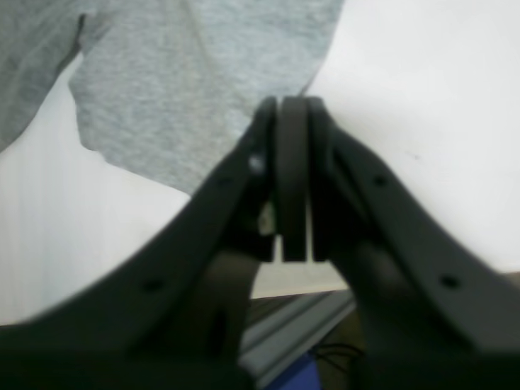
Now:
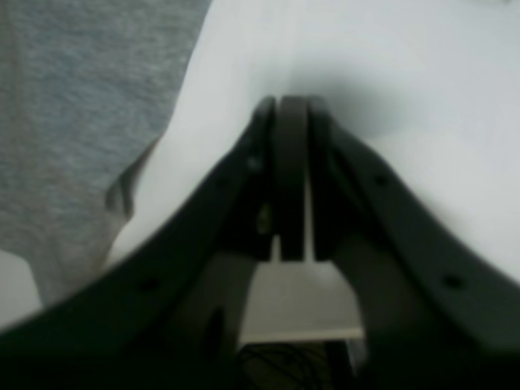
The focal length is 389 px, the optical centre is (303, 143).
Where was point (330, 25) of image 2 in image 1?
out of view
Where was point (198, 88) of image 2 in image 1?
[356, 17]
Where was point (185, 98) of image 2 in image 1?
[344, 29]
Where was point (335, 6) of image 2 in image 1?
out of view
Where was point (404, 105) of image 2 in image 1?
out of view
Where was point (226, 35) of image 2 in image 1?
out of view
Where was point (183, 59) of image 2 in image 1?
out of view
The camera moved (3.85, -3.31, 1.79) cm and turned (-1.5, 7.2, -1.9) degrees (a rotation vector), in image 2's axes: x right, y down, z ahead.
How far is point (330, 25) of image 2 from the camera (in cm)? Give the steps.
Match in image 1: out of view, so can't triangulate
Depth: about 11.2 cm
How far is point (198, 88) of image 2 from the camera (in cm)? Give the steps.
Match in image 1: (356, 17)
Lens distortion: small
Corrected for the turn = (356, 17) rotated by (1.5, -7.2, 1.9) degrees = (311, 8)
Disparity in x = 311 - 198 = 113 px
Pixels from centre = 311 - 303 = 8 px
Depth = (focal length * move right - pixels from centre * move ahead) / disparity = (389 * 3.85 - 8 * 1.79) / 113 = (1497.65 - 14.32) / 113 = 1483.33 / 113 = 13.1 cm
